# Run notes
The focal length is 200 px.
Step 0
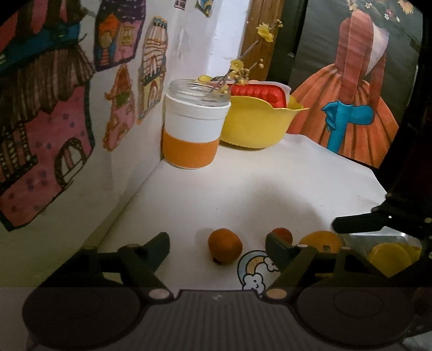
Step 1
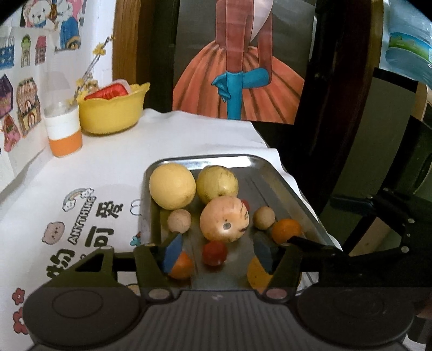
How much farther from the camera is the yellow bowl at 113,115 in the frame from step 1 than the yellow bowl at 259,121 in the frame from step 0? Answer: 0.088 m
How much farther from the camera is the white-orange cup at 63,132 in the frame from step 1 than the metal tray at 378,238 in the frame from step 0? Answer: 0.078 m
